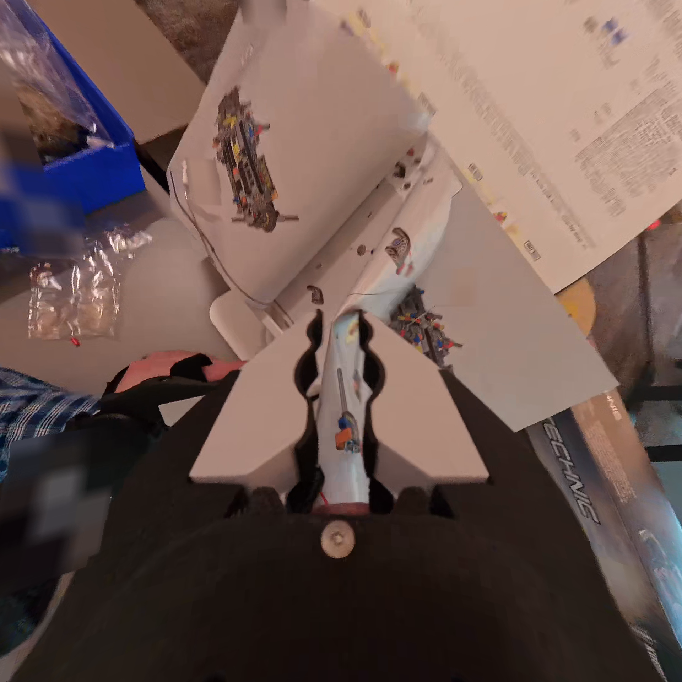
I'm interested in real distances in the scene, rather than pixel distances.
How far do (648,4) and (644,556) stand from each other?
436mm

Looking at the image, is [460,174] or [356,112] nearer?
[356,112]

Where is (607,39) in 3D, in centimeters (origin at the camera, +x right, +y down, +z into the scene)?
(18.1, -20.5, 19.4)

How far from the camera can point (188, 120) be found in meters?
0.474

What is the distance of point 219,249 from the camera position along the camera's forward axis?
255 mm

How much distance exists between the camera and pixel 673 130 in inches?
7.99

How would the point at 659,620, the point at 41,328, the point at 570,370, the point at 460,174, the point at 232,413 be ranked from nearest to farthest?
1. the point at 232,413
2. the point at 460,174
3. the point at 570,370
4. the point at 659,620
5. the point at 41,328

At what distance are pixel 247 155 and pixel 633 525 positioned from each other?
18.65 inches

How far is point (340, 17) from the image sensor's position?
0.198 m

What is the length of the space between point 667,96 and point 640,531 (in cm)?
35.9

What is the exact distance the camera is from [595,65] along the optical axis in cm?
19.6

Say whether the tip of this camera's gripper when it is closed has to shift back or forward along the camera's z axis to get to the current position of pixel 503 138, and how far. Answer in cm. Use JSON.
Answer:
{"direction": "forward", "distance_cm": 5.3}

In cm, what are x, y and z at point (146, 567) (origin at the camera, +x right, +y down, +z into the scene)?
(-3.1, 3.6, 4.6)

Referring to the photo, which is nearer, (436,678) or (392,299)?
(436,678)

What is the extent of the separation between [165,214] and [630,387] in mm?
2549

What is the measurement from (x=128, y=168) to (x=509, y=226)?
46.5 centimetres

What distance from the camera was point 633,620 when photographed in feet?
0.928

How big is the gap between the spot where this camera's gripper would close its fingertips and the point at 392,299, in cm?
5.2

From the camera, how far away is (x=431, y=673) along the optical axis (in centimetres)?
3.7

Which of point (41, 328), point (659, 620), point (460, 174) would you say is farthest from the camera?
point (41, 328)

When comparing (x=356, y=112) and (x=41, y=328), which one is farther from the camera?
(x=41, y=328)

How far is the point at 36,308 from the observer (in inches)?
14.40

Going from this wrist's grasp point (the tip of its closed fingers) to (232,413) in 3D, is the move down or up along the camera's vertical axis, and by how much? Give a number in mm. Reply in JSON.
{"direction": "down", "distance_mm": 35}

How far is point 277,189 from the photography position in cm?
22.1

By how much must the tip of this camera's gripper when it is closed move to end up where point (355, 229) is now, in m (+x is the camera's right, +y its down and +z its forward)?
(0.012, -0.079, 0.089)

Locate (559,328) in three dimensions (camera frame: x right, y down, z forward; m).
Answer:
(0.173, -0.010, 0.226)

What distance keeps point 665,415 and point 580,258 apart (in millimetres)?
2572
